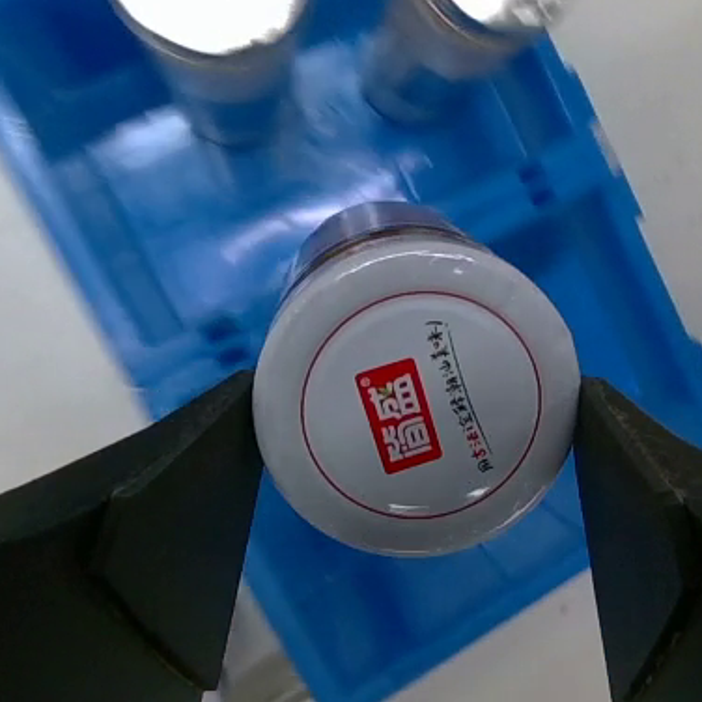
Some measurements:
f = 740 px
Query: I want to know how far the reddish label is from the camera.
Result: 13.3 cm.
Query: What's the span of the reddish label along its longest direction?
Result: 1.9 cm.
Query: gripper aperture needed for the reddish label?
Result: 1.1 cm.
